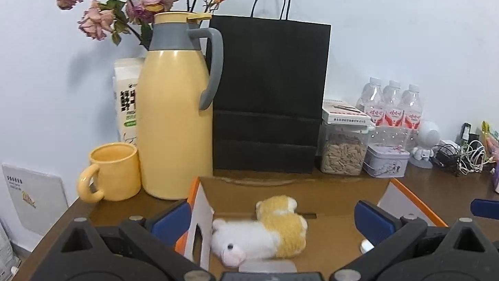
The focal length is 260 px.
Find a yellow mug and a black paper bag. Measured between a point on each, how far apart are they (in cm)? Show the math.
Yellow mug: at (113, 169), depth ≈ 36.2 cm
Black paper bag: at (268, 102), depth ≈ 53.0 cm
Offset in the image plane ≈ 28.1 cm
Depth offset = 53.0 − 36.2 = 16.8 cm
Distance = √(offset in the image plane² + depth offset²) = √(28.1² + 16.8²) = 32.7 cm
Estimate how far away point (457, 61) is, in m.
0.63
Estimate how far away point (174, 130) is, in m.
0.38
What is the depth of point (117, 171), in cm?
36.7
